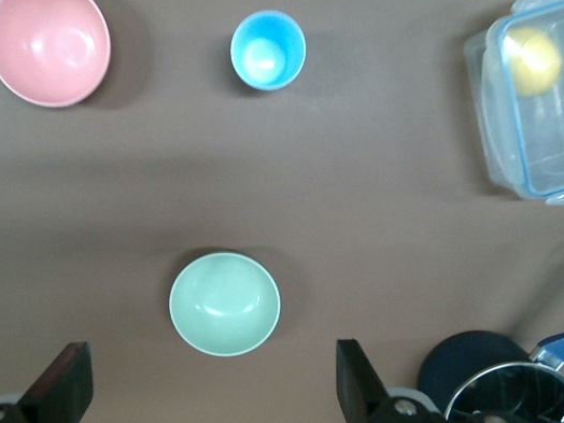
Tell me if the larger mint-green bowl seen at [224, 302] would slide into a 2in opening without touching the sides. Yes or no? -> no
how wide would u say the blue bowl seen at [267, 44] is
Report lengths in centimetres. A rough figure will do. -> 8cm
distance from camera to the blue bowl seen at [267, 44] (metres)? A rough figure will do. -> 0.49m
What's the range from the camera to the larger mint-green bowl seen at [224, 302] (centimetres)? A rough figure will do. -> 56cm
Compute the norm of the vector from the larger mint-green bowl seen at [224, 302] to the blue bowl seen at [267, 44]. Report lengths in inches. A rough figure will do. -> 13in
